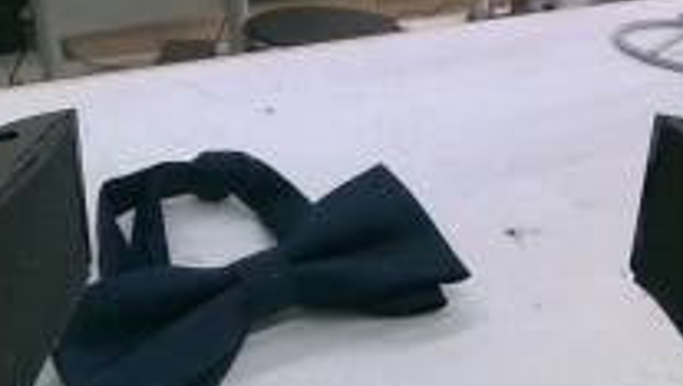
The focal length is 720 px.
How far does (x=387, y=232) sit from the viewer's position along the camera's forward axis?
0.753 feet

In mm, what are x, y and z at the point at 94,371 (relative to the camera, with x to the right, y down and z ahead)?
(-63, 45, 184)

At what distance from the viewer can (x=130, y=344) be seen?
0.626 ft

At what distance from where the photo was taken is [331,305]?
0.216 metres

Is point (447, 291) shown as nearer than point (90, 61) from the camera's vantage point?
Yes

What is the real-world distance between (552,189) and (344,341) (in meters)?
0.130

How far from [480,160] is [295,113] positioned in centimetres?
10.0

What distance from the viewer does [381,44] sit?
1.584 feet

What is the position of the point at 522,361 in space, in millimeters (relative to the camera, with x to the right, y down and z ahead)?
(49, 46, 207)

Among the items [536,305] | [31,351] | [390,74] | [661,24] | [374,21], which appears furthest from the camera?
[374,21]

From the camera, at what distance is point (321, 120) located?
36.1cm

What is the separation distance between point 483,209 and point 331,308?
3.44 inches

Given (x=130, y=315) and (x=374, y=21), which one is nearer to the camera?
(x=130, y=315)

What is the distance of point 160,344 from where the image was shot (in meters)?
0.187

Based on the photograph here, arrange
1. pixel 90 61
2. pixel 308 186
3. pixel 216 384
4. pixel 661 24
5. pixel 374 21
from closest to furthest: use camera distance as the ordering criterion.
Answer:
pixel 216 384
pixel 308 186
pixel 661 24
pixel 374 21
pixel 90 61

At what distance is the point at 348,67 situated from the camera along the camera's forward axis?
438mm

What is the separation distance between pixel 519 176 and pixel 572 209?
0.032 metres

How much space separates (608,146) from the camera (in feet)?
1.111

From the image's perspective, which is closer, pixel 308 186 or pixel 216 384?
pixel 216 384

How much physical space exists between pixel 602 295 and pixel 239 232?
0.123 metres

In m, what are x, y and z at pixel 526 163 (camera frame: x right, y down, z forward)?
(0.080, -0.014, 0.322)

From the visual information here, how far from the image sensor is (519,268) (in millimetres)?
247
